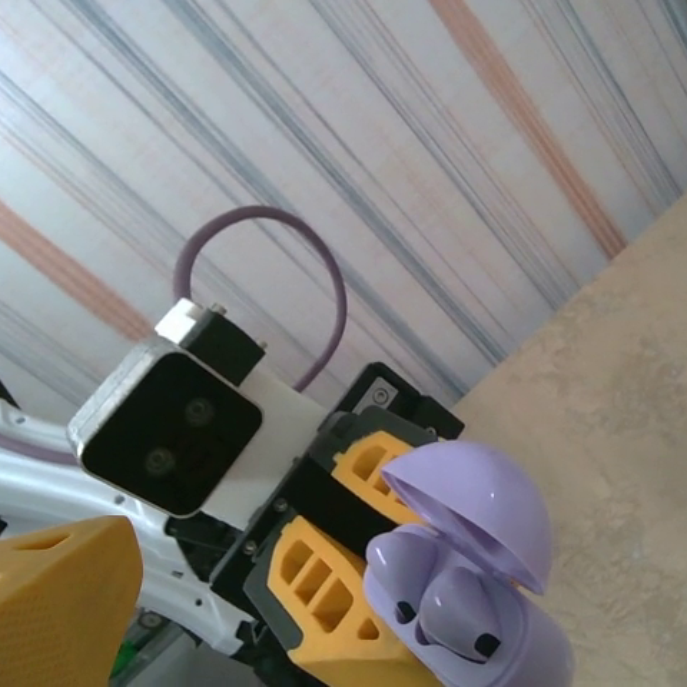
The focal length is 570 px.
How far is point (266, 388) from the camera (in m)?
0.196
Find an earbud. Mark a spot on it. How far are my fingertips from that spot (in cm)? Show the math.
Where the fingertips would meet: pixel (420, 543), depth ≈ 9.4 cm
Earbud: pixel (458, 619), depth ≈ 9.5 cm
Forward = object depth - fingertip depth = 9.5 - 9.4 = 0.1 cm
Right of the fingertips ≈ 0.7 cm
Down from the fingertips ≈ 1.4 cm
Distance = sqrt(forward^2 + right^2 + down^2) = sqrt(0.1^2 + 0.7^2 + 1.4^2) = 1.6 cm
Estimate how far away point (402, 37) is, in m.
0.642
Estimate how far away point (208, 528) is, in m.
0.299
